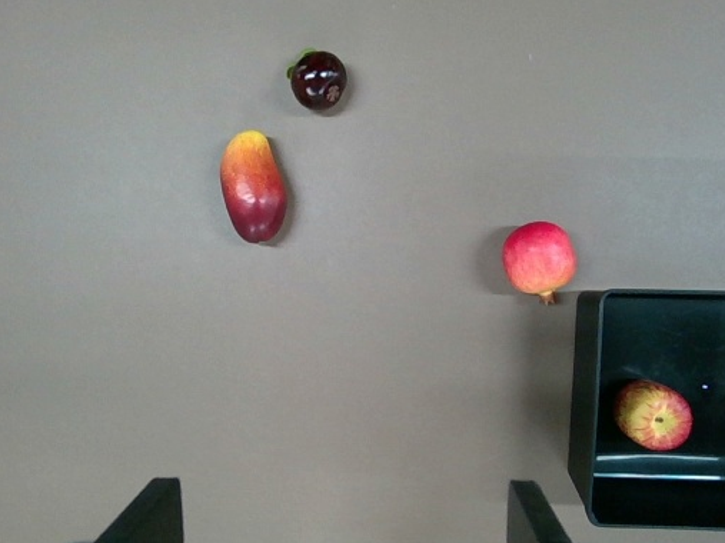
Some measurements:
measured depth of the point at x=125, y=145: 0.66 m
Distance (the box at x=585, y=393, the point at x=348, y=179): 0.35 m
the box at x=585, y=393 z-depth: 0.57 m
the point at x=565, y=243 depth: 0.57 m
